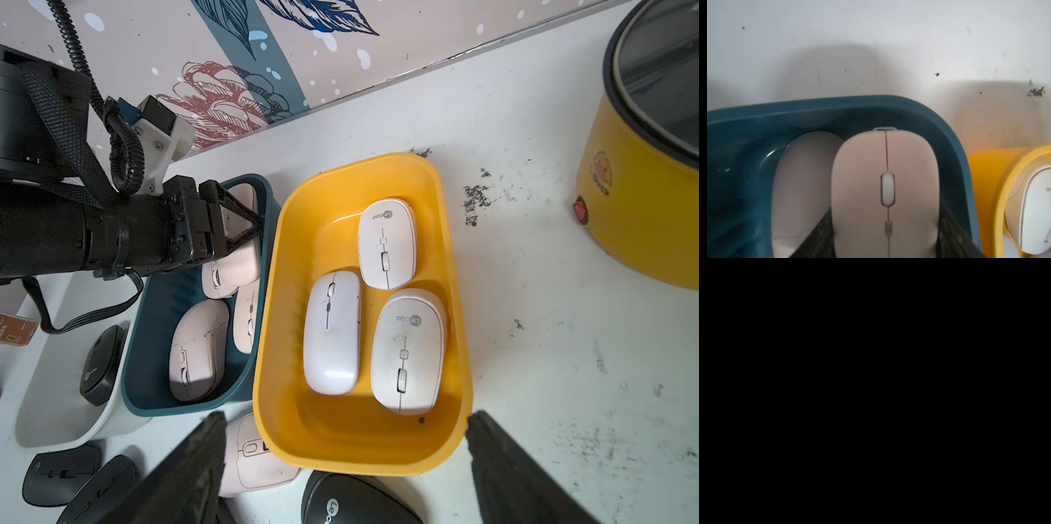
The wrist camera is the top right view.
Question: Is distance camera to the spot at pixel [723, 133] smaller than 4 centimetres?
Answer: nope

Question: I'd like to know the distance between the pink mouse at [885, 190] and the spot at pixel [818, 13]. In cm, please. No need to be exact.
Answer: about 16 centimetres

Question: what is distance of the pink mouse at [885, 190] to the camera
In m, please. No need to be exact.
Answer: about 0.07 metres

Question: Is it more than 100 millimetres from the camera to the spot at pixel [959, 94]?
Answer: yep

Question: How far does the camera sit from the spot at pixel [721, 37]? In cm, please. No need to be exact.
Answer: about 13 centimetres

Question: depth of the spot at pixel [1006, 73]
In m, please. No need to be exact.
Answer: about 0.16 metres

